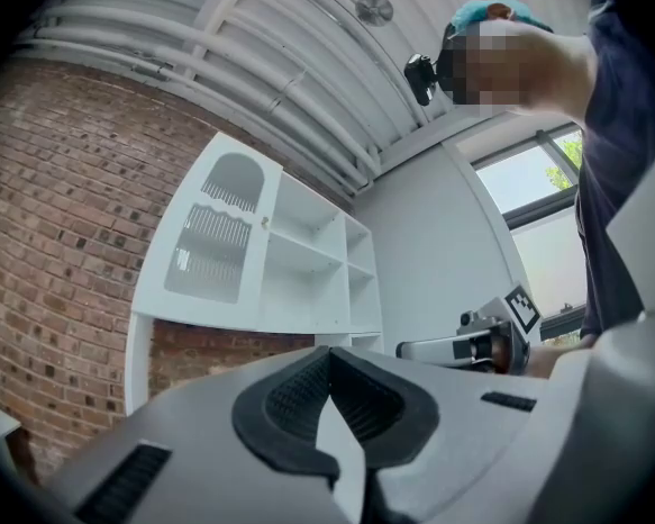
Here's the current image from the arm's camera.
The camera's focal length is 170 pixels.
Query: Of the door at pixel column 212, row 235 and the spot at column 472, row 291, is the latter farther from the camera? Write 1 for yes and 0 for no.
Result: 1
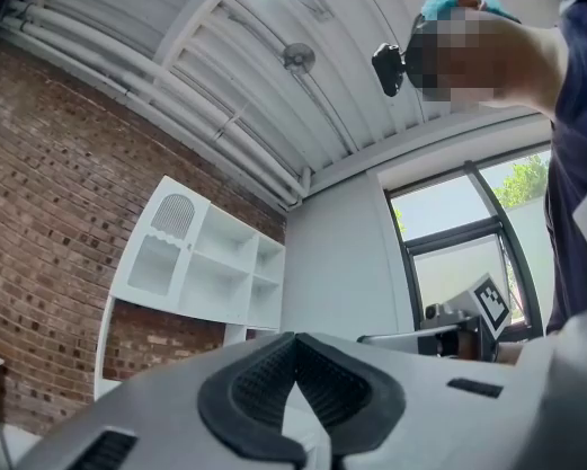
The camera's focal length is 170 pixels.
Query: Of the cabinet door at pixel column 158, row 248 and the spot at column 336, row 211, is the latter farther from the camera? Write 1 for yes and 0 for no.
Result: 1
